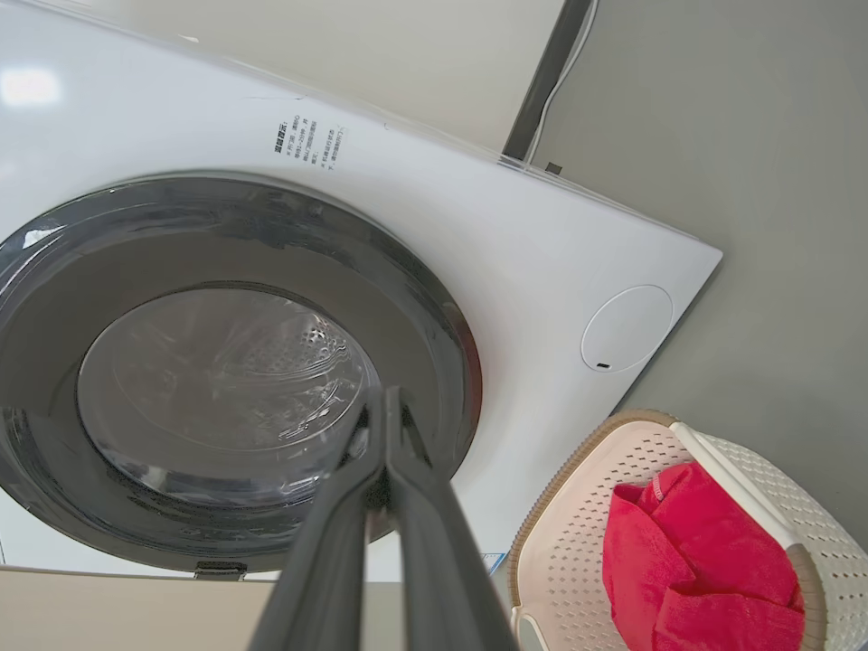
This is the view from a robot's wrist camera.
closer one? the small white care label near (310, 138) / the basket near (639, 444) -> Pretty sure it's the small white care label.
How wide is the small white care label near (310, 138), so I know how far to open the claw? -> 3.4 cm, roughly.
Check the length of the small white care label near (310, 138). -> My estimate is 4.8 cm.
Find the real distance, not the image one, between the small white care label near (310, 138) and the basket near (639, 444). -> Approximately 38.6 cm.
